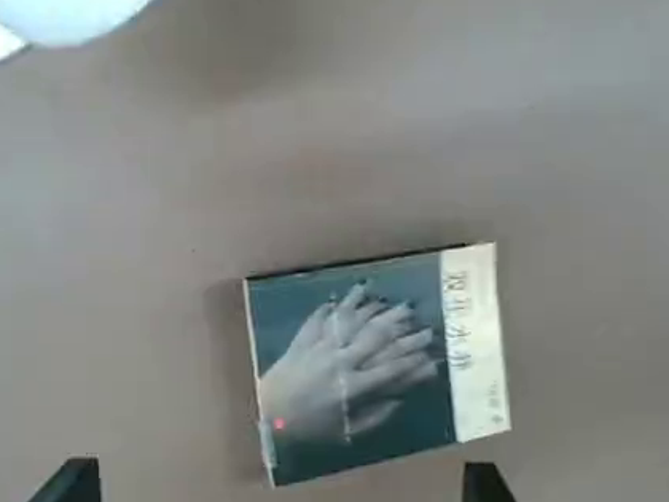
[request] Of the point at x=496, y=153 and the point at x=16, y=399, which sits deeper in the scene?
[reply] I think the point at x=496, y=153.
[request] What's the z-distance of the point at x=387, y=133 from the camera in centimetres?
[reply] The depth is 50.0 cm.
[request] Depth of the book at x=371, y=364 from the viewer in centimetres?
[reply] I'd estimate 49.4 cm.
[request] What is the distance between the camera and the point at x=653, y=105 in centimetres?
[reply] 55.6 cm, roughly.
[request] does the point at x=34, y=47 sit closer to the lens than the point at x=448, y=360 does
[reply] Yes.
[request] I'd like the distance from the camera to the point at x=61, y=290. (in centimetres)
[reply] Roughly 45.0 cm.
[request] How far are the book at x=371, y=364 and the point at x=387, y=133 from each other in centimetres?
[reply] 18.5 cm
